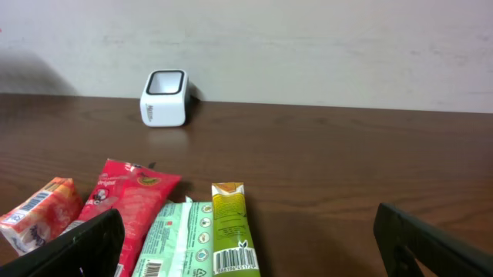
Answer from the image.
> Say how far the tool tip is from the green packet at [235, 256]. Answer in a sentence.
The green packet at [235, 256] lies roughly 122 millimetres from the fingertips.
